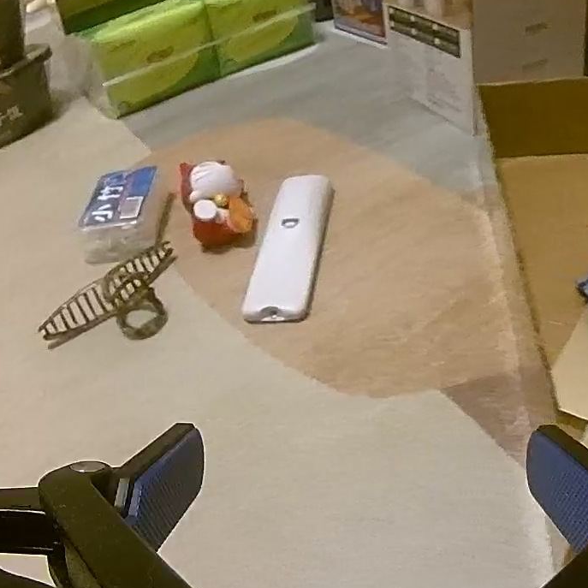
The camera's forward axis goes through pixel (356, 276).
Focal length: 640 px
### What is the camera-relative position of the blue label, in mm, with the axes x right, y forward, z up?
-171, 426, 48

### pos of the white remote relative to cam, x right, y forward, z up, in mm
-47, 402, 21

